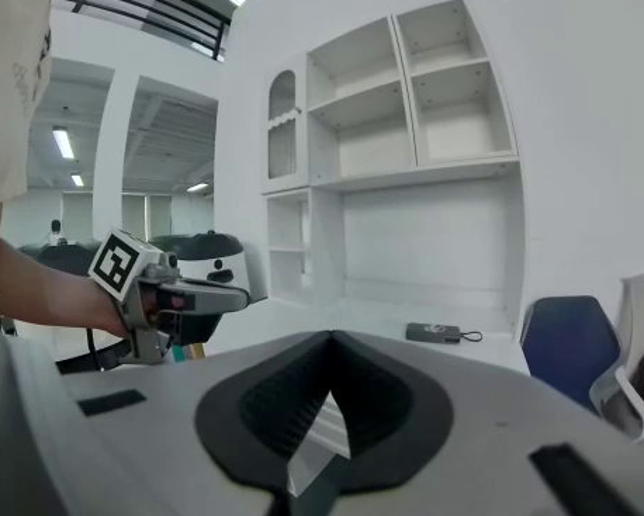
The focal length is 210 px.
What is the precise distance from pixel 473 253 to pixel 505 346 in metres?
0.370

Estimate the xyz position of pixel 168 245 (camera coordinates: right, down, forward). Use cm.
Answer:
(-83.7, -4.3, 101.2)

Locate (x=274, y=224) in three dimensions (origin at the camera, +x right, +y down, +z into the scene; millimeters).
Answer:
(-233, -163, 1018)

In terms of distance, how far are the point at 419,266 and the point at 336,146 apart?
0.677 metres

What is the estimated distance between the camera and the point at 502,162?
0.423 metres

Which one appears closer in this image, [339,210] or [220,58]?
[339,210]

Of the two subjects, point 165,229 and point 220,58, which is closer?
point 220,58

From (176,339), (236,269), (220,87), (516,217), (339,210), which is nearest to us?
(176,339)

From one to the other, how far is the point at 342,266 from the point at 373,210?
1.017 ft

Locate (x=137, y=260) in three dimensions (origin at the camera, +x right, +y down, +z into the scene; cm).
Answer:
(-20.3, 1.0, 19.3)

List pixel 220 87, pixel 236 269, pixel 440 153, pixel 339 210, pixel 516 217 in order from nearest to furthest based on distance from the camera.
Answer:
1. pixel 516 217
2. pixel 440 153
3. pixel 339 210
4. pixel 236 269
5. pixel 220 87

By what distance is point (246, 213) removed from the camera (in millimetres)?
1461

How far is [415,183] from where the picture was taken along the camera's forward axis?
0.785 metres

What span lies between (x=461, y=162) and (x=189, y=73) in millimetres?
2359

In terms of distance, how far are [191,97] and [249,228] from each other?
152.2 centimetres

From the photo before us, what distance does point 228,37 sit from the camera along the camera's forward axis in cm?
147.8

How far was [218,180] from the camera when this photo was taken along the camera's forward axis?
1.671 meters

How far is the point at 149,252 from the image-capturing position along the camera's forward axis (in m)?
0.215

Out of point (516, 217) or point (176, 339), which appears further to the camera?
point (516, 217)

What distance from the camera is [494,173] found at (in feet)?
1.836

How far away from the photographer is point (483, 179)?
0.638m

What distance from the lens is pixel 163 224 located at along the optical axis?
5.252m

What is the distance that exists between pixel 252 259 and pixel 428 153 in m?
1.276
